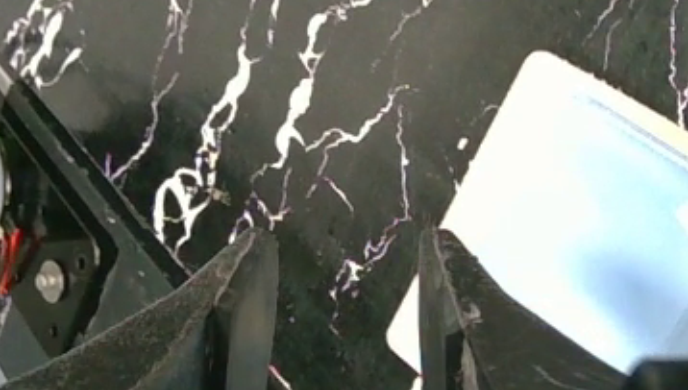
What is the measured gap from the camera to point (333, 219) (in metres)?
0.289

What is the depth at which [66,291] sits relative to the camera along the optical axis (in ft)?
1.296

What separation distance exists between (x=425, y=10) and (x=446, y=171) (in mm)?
52

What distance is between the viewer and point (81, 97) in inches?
15.44

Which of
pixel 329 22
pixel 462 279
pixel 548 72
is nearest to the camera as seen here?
pixel 462 279

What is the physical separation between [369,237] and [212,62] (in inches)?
4.06

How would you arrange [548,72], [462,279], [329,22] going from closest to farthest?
[462,279] → [548,72] → [329,22]

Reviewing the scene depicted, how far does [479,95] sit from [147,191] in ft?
0.554

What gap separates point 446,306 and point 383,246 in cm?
16.9

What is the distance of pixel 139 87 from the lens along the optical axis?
0.362 m

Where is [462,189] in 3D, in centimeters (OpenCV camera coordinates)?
(3.6, -0.2, 25.2)

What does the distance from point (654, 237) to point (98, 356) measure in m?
0.159

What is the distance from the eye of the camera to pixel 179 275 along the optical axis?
348 mm

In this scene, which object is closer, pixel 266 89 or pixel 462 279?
pixel 462 279

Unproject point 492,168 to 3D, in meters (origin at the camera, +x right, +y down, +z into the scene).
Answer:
(0.044, -0.008, 0.241)

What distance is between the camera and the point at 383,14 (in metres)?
0.272

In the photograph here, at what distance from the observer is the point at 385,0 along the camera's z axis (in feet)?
0.893

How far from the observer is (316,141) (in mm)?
294

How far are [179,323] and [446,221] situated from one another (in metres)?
0.163

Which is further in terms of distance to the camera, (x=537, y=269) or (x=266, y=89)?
(x=266, y=89)

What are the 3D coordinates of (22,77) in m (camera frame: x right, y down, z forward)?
(-0.165, -0.061, 0.434)

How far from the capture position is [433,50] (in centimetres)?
25.9
